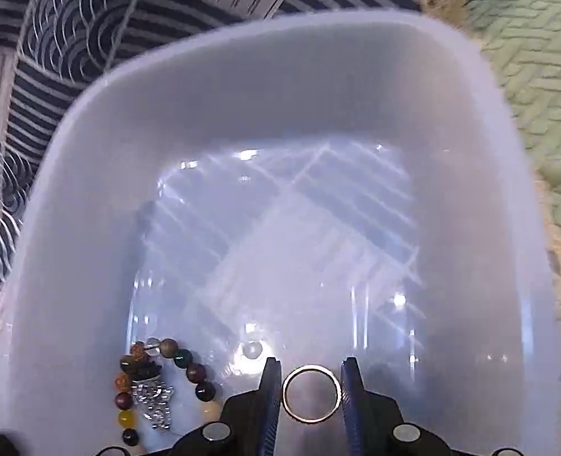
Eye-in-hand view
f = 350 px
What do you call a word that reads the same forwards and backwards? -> It is called a palindrome.
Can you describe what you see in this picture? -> I see a whitish plastic container holding a multicoloured beaded bracelet at the lower left, with my dark gripper fingers at the bottom around a thin ring shape and patterned fabric outside the container.
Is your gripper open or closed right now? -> My gripper is partly open, with a gap between its two dark fingers.
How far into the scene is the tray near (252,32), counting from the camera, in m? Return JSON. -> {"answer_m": 0.147}
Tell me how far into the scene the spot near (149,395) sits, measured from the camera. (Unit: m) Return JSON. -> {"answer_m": 0.153}
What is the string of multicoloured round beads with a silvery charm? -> A beaded bracelet
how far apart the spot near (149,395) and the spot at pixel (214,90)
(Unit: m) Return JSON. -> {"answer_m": 0.162}
